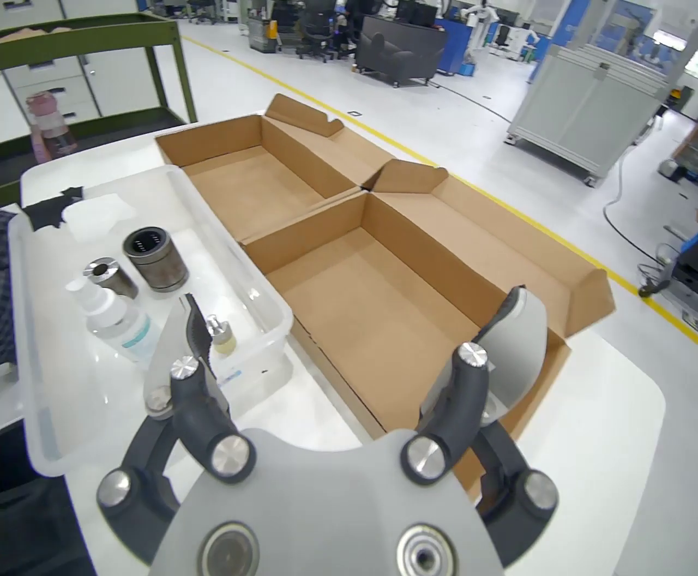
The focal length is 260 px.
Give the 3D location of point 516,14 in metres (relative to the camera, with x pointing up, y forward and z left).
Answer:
(5.867, 5.094, -3.967)

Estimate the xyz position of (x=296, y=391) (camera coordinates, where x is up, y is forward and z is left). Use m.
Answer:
(-0.122, 0.282, 0.046)

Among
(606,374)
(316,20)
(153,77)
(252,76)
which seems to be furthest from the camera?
(316,20)

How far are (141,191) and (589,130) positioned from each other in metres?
3.306

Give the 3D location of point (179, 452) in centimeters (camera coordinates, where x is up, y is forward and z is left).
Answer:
(-16.5, 23.9, 15.1)

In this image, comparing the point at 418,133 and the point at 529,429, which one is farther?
the point at 418,133

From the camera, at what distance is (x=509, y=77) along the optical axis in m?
5.125

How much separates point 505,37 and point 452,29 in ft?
10.531

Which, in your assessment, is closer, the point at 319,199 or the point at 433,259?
the point at 433,259

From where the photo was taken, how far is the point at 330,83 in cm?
313.8

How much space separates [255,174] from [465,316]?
458 mm

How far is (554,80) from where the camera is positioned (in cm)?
213.5

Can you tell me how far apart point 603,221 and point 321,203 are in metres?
2.600

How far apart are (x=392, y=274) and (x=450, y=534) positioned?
0.357 meters

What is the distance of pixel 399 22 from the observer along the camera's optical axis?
3120 millimetres

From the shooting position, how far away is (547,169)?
233.4cm

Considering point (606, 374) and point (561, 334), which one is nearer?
point (561, 334)

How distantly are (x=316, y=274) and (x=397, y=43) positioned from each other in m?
4.139

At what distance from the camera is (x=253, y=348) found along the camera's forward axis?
0.212m

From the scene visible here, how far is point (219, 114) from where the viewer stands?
6.997 ft

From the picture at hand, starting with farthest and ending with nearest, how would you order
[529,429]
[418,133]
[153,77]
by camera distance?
[418,133] > [153,77] > [529,429]

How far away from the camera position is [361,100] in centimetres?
286.7

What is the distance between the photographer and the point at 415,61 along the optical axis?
131.63 inches
